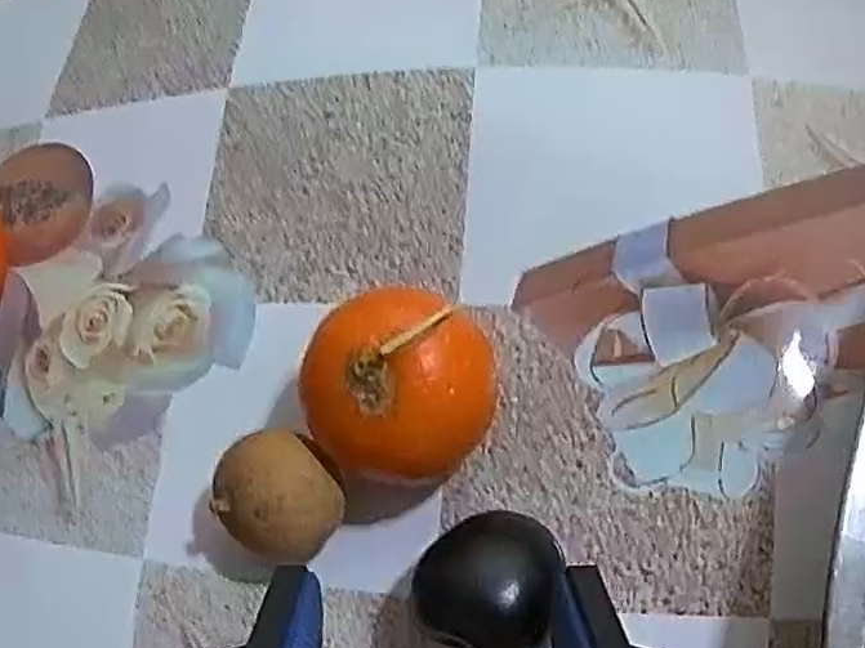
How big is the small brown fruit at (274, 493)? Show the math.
Actual size ~ 2.5 cm
Opposite edges: (229, 448), (324, 543)
Size in pixels = sqrt((324 - 229)**2 + (543 - 448)**2) = 134 px
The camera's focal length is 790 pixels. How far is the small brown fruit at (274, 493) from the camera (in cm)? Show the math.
Depth = focal length * actual size / size in pixels = 790 * 2.5 / 134 = 14.7 cm
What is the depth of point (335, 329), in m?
0.141
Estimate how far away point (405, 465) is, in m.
0.139
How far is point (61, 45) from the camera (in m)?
0.223
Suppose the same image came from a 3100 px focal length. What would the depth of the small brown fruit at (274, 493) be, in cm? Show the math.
Depth = focal length * actual size / size in pixels = 3100 * 2.5 / 134 = 57.8 cm
